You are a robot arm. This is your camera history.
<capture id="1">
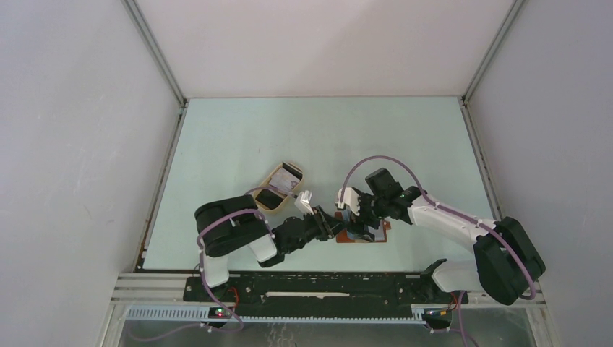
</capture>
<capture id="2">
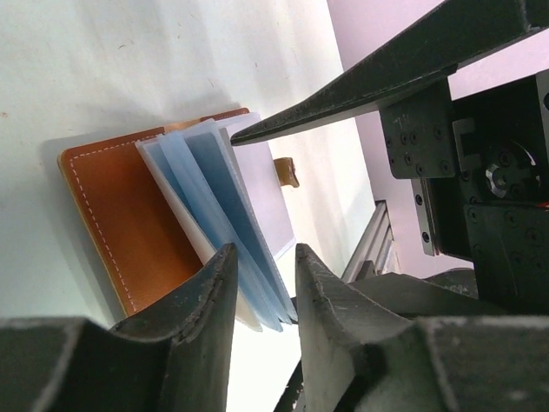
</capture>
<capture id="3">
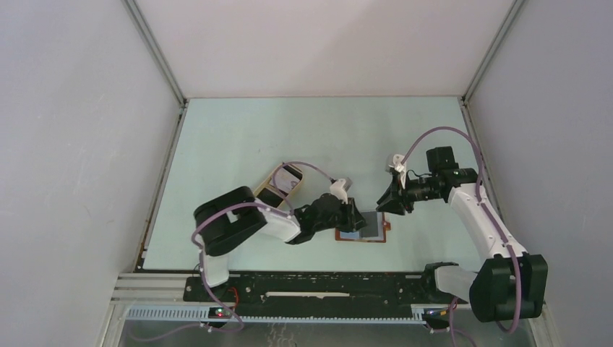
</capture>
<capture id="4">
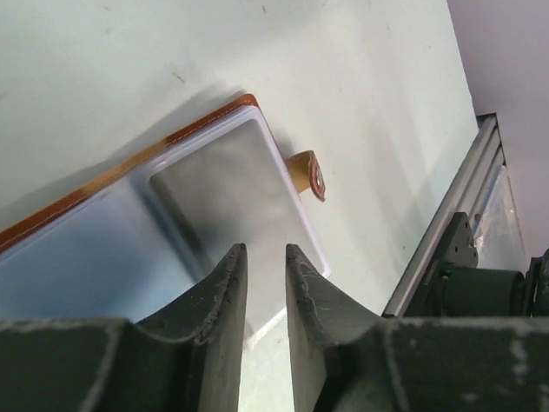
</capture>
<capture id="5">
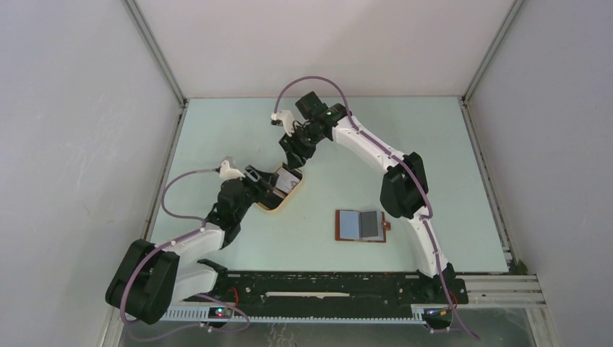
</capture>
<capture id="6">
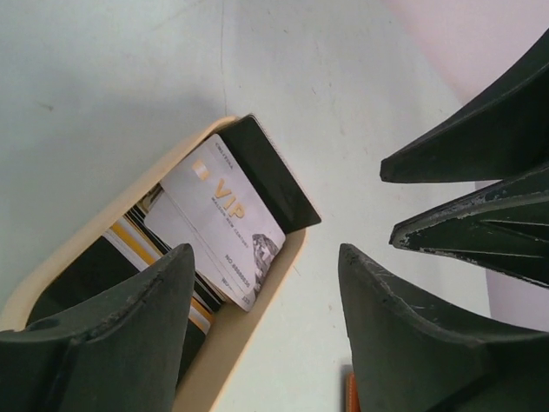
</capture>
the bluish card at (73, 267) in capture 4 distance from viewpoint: 121 millimeters
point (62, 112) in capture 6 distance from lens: 195 millimeters
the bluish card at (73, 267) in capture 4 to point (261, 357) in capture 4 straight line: 108 millimeters
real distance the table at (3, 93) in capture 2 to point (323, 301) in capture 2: 123 millimeters
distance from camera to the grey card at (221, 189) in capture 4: 154 millimeters
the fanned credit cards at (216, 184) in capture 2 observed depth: 164 millimeters
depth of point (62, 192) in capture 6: 188 millimeters
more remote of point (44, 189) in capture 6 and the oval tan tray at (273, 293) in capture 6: The oval tan tray at (273, 293) in capture 6
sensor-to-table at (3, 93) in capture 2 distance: 122 millimeters
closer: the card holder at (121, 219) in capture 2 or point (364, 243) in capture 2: The card holder at (121, 219) in capture 2
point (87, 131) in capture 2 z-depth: 149 millimeters
